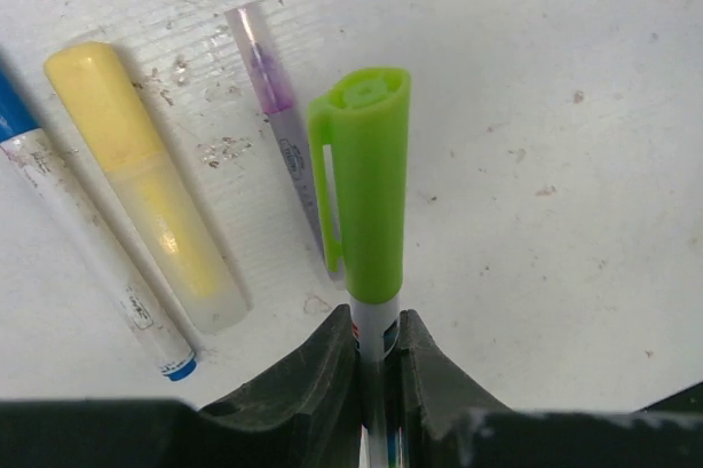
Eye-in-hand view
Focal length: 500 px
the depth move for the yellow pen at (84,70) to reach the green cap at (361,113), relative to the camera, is closer
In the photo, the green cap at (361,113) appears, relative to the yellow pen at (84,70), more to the right.
